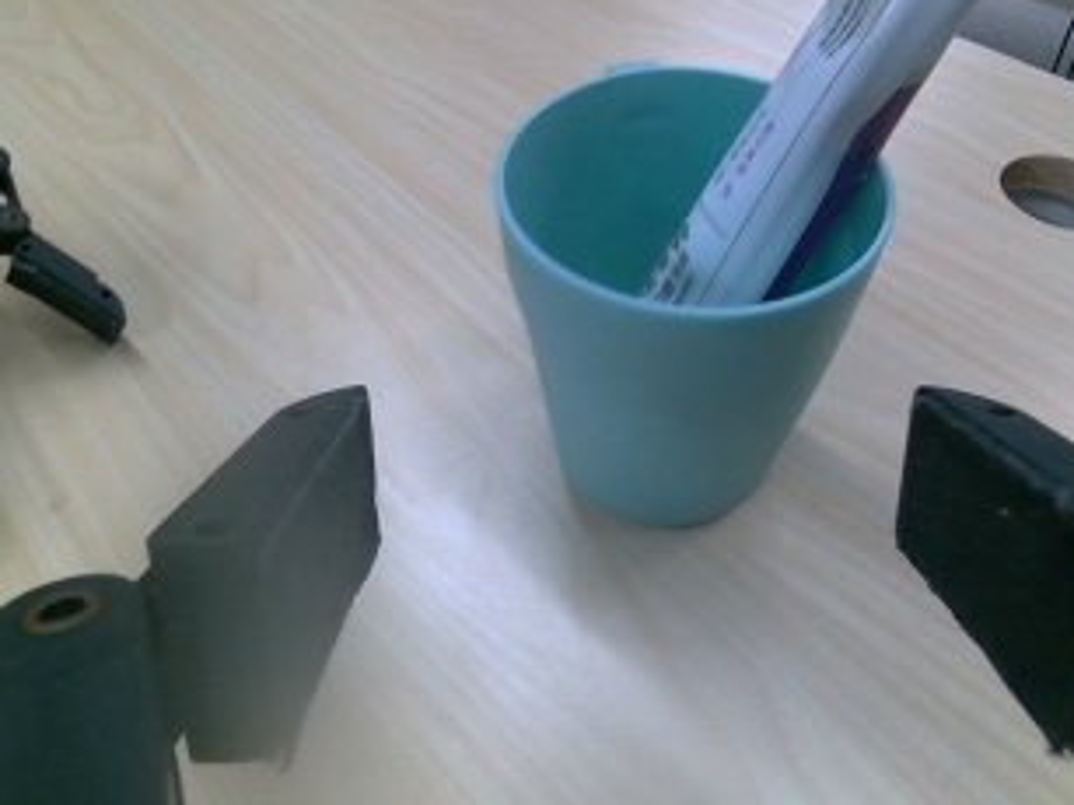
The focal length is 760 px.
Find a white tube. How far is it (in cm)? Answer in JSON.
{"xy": [802, 152], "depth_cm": 15.9}
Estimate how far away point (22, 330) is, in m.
0.281
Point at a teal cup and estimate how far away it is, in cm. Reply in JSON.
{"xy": [680, 383], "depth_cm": 15.8}
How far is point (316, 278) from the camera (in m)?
0.295
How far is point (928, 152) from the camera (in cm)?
33.7
